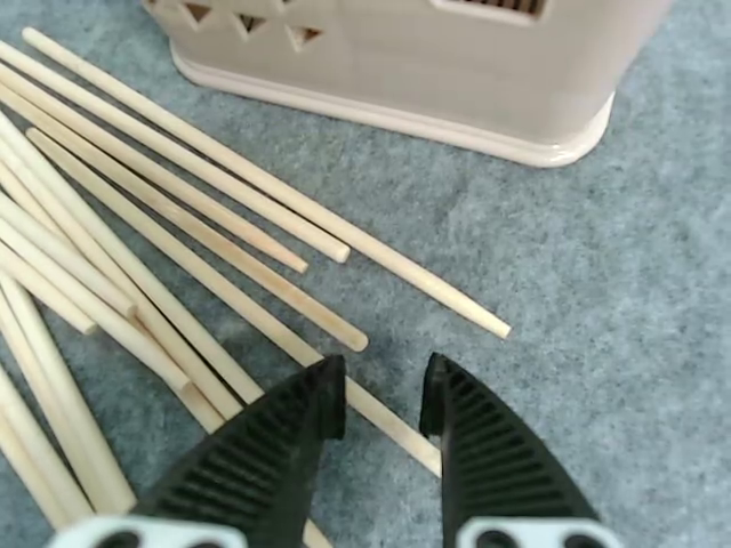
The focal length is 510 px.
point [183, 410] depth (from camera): 14.7 centimeters.
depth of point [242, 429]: 9.5 centimeters.
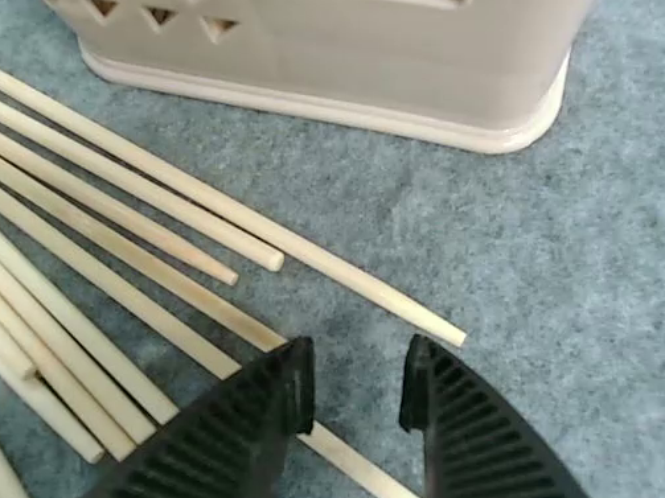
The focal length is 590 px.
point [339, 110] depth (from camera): 16.5 centimeters.
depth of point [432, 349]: 12.4 centimeters.
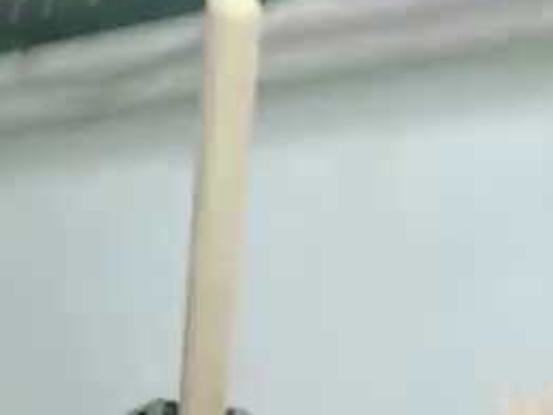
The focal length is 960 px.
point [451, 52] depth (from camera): 44.5 centimeters.
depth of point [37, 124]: 55.3 centimeters.
